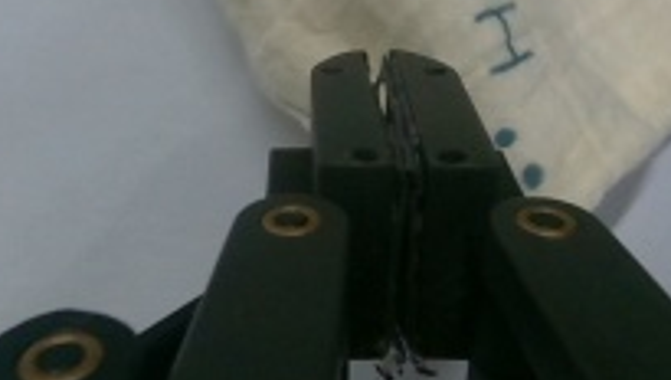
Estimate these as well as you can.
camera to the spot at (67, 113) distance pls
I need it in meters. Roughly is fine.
0.13 m
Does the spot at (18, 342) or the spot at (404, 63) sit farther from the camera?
The spot at (404, 63)
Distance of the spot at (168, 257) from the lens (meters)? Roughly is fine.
0.12 m
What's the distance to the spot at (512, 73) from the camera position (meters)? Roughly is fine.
0.12 m
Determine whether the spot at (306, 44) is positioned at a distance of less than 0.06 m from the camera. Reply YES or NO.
NO
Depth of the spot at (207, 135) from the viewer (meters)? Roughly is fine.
0.13 m
